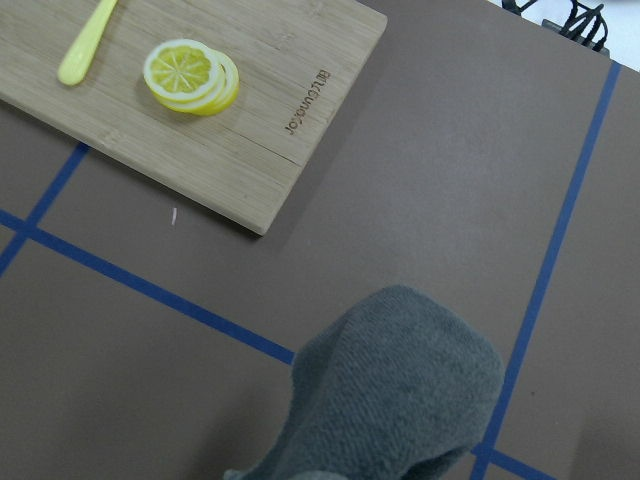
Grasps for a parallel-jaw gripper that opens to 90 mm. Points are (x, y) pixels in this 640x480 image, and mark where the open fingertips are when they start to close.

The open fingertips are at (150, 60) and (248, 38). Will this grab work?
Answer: No

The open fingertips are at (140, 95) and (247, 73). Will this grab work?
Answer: Yes

